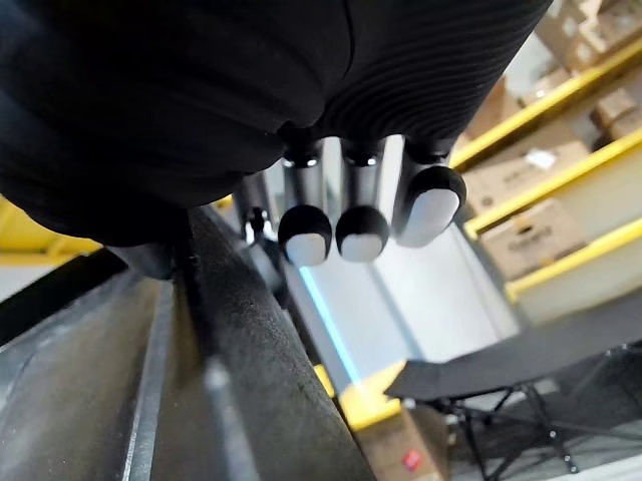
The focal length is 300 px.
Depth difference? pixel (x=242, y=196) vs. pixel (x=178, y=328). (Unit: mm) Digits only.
43
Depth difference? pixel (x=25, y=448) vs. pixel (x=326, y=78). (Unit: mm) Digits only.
31
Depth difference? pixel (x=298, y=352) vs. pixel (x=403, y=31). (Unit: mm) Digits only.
24
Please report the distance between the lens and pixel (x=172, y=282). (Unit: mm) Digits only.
91
